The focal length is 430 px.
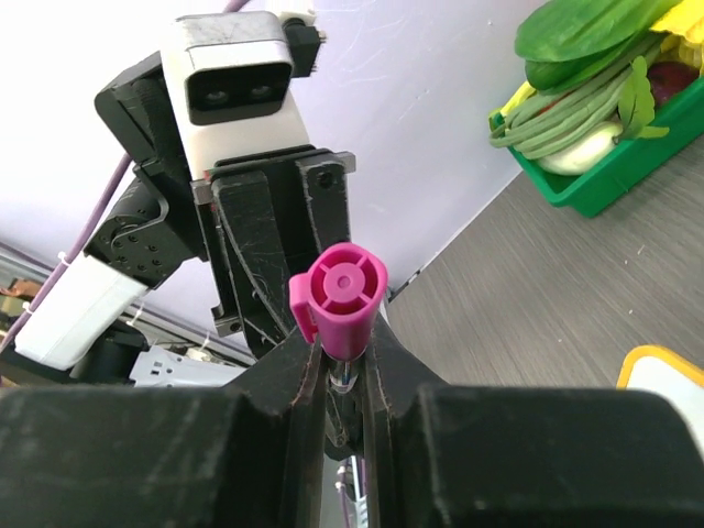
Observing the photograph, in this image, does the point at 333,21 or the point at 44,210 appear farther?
the point at 44,210

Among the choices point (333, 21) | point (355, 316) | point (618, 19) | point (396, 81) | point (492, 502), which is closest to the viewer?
point (492, 502)

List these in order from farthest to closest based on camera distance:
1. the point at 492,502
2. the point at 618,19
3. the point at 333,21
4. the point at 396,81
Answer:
the point at 396,81
the point at 333,21
the point at 618,19
the point at 492,502

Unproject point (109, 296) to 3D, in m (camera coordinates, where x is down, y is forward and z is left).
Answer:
(0.026, 0.343, 0.196)

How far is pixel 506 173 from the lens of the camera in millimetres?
686

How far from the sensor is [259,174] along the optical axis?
0.19m

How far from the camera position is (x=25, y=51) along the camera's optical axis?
52.1cm

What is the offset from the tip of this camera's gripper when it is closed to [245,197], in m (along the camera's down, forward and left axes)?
(-0.046, 0.036, 0.044)

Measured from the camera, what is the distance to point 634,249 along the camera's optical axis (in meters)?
0.42

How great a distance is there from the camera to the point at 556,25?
428 mm

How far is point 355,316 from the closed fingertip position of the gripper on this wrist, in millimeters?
71

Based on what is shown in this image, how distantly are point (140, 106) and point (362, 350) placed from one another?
0.20m

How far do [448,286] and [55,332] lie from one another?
0.48m

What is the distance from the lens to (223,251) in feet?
0.69

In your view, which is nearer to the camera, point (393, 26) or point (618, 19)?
point (618, 19)

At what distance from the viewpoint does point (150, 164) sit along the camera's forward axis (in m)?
0.27

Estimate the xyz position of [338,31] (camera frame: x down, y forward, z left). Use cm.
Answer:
(-30.4, 56.1, 2.0)

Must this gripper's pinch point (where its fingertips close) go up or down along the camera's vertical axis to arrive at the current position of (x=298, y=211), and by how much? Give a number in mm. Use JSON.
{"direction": "up", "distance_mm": 43}

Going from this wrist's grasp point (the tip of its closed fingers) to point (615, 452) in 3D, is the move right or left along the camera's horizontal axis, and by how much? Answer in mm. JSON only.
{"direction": "right", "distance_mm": 22}

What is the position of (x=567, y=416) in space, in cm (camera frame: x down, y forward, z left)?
(1.2, 3.3, -1.6)

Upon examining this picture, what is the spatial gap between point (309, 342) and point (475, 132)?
2.045 feet

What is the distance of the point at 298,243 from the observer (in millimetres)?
209

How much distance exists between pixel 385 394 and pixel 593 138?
48.1cm

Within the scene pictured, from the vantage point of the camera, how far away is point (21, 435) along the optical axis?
31mm

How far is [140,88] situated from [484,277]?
471mm

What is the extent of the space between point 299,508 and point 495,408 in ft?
0.18
